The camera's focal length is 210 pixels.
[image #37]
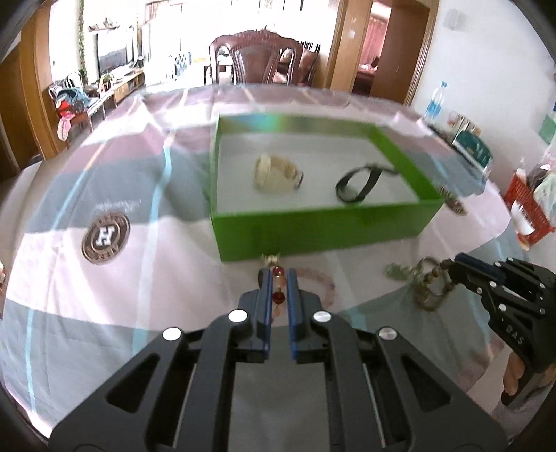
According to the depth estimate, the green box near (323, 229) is 0.199 m from the camera.
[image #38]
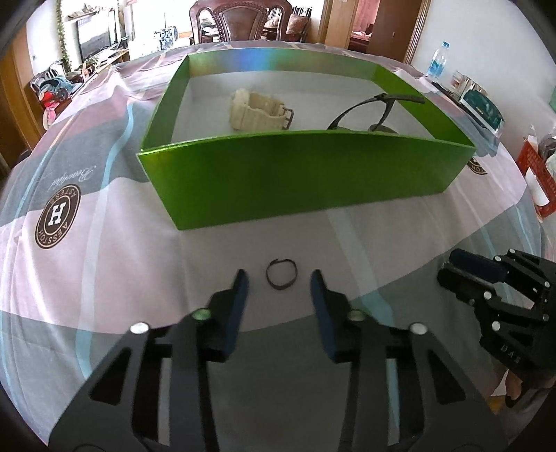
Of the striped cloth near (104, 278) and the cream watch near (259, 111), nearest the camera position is the striped cloth.
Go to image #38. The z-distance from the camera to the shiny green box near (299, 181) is 0.126 m.
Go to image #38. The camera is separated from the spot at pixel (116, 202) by 0.148 m.
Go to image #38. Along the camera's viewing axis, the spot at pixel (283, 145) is 0.100 m out.
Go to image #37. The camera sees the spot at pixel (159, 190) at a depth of 0.271 m.
